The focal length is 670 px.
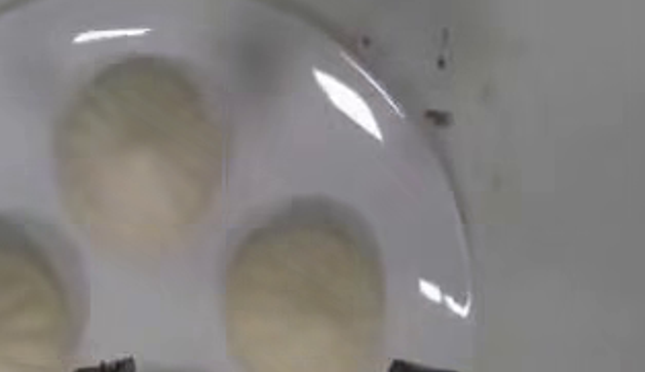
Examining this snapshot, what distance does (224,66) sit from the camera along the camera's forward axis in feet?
1.093

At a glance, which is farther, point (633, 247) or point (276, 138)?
point (633, 247)

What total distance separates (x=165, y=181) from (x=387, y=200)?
11.5 centimetres

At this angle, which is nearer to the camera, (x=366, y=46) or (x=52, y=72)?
(x=52, y=72)

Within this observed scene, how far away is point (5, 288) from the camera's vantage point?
309 millimetres

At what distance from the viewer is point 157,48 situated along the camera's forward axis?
1.059ft

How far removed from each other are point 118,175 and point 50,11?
0.273 ft

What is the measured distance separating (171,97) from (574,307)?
0.825 feet

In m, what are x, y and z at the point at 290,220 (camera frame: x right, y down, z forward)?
(-0.018, 0.018, 0.349)

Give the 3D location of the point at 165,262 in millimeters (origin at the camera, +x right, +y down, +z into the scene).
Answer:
(-80, 38, 332)

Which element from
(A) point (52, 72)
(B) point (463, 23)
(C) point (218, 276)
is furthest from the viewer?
(B) point (463, 23)

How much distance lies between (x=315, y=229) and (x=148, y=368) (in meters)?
0.111

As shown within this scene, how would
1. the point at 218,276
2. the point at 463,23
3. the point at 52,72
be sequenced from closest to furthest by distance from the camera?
the point at 52,72 < the point at 218,276 < the point at 463,23

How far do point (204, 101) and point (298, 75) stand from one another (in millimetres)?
49

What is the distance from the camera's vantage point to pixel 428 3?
37.7 cm

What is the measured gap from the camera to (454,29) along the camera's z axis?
1.248 feet

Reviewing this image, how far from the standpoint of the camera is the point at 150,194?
0.329 meters

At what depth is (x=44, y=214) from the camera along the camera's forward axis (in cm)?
31.5

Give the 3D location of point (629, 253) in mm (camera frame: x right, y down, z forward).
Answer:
(172, 39, 406)

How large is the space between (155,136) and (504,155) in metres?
0.191

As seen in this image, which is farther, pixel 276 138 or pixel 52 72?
pixel 276 138

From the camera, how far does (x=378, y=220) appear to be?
359 millimetres

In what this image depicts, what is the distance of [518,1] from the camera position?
0.391m
